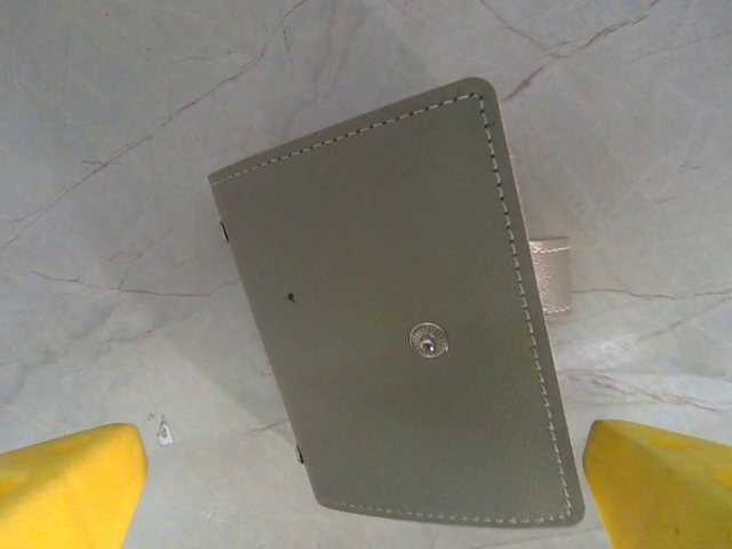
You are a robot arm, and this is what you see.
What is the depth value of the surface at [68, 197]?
I'd say 14.2 centimetres.

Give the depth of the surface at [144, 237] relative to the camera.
Roughly 14.2 centimetres.

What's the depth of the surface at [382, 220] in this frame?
The camera is 10.1 centimetres from the surface at [382, 220].

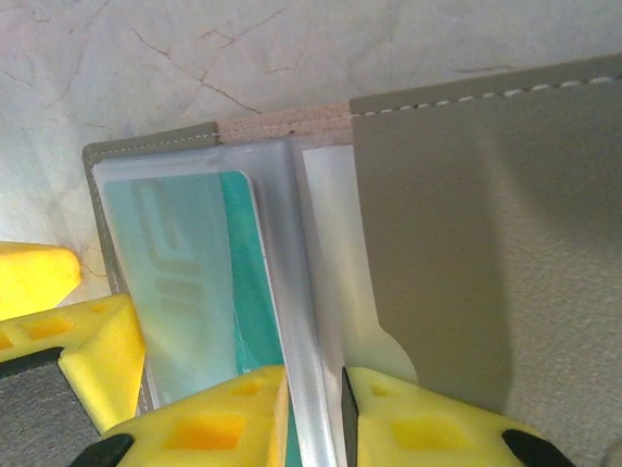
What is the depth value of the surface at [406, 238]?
I'd say 7.7 centimetres.

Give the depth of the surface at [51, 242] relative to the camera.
Roughly 18.1 centimetres.

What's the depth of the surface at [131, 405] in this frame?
The camera is 11.1 centimetres from the surface at [131, 405].

